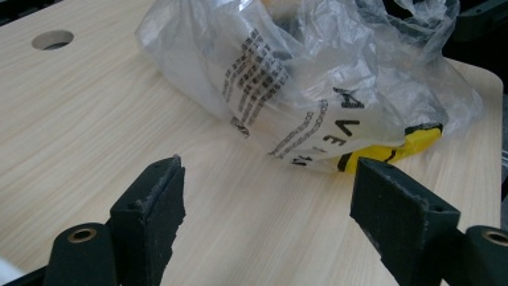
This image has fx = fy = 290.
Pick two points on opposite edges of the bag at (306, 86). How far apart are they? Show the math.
Actual span ≈ 31.1 cm
Edges: (175, 86), (467, 86)
Span in pixels = 467 − 175 = 292 px
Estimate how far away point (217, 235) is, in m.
0.213
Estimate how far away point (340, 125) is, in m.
0.182
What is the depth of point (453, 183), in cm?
24.8
